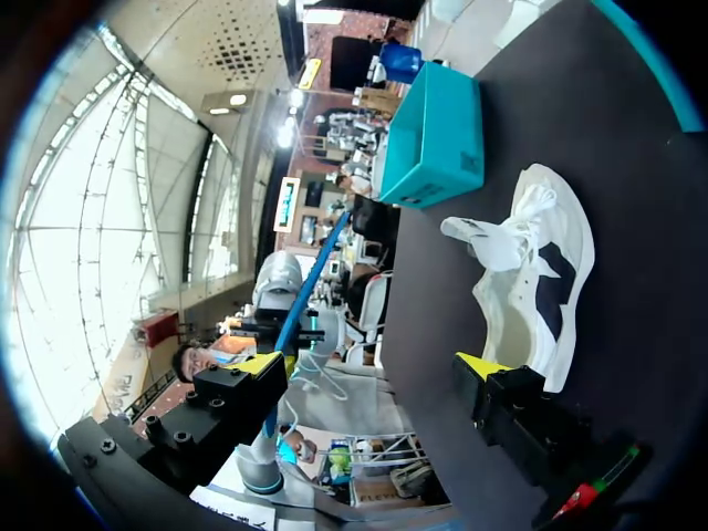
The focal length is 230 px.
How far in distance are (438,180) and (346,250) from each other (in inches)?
106.76

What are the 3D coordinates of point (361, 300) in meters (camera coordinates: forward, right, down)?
(1.642, -0.058, 0.199)

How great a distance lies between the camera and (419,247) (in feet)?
2.385

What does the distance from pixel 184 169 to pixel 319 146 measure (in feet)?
13.282

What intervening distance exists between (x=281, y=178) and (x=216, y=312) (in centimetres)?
461.1

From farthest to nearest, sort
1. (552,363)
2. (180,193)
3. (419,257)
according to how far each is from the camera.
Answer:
(180,193), (419,257), (552,363)

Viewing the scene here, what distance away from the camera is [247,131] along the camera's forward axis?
5176 millimetres

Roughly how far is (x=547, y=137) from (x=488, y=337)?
0.305 meters

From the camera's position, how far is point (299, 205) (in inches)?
263.28

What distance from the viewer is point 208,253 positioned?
5667 mm

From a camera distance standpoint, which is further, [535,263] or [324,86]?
[324,86]

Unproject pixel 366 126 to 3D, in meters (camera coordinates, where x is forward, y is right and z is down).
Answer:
(3.740, -0.050, -2.710)

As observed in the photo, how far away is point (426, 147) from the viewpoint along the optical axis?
0.371 meters

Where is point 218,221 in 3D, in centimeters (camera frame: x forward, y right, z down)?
(577.3, -448.6, -149.8)

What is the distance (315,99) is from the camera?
5.089 m

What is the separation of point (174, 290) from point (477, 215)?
662.9 cm

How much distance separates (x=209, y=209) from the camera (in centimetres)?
534.5

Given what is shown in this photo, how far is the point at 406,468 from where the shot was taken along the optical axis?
145.0 centimetres

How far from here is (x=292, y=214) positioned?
22.233 feet

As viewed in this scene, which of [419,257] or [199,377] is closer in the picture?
[199,377]

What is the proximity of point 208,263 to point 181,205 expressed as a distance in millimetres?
1982

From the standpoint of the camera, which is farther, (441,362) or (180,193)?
(180,193)

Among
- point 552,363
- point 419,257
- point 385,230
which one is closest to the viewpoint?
point 552,363
